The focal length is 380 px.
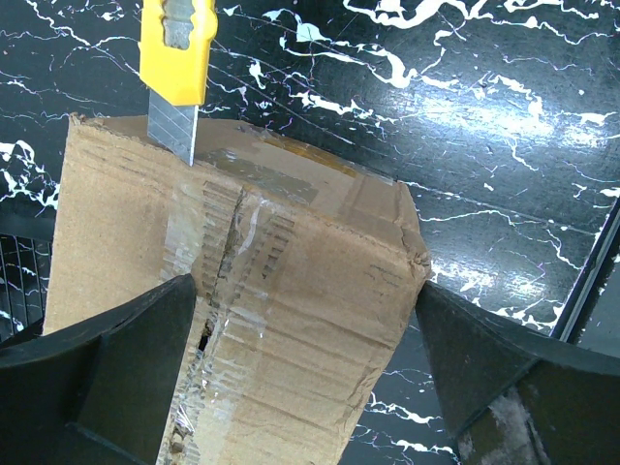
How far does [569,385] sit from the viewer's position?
0.066 meters

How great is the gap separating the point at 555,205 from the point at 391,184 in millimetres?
133

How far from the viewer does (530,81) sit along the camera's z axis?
10.49 inches

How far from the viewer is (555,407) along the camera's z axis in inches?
2.74

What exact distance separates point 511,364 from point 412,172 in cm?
23.2

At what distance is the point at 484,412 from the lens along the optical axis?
9.5 centimetres

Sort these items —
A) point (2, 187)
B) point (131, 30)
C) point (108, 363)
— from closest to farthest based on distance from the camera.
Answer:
point (108, 363) → point (131, 30) → point (2, 187)

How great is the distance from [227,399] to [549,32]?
0.304 m

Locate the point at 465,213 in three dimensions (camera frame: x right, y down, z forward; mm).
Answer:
(122, -18, 299)

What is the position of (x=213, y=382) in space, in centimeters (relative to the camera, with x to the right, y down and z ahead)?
(-4.0, 6.0, 15.4)

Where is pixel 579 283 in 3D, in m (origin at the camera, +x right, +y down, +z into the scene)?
(0.214, 0.038, 0.298)

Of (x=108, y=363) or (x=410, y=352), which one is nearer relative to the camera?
(x=108, y=363)

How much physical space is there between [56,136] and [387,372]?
1.224 ft

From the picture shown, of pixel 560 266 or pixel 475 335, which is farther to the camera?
pixel 560 266

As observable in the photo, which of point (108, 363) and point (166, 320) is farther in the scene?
point (166, 320)

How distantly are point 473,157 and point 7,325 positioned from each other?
1.650ft

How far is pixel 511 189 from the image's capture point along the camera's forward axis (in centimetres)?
28.8

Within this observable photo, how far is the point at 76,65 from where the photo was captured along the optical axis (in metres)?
0.319

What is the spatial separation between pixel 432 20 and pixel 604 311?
0.262 m

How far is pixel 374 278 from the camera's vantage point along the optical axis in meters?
0.132

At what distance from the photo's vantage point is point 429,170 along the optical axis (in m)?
0.295

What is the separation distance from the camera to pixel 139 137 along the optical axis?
0.132 m

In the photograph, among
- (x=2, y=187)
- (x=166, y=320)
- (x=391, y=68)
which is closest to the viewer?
(x=166, y=320)
